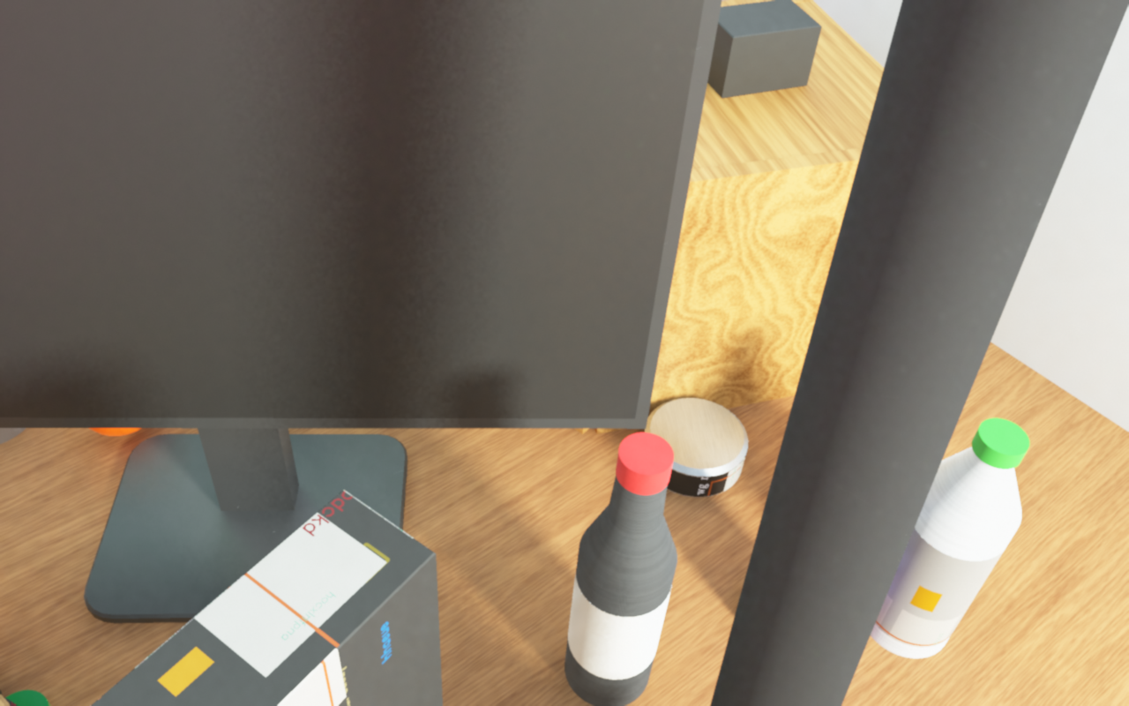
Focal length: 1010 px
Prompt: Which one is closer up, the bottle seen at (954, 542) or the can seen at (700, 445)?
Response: bottle

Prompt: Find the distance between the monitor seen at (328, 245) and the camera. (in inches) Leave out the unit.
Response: 23.0

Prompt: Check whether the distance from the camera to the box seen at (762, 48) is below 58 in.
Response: Yes.

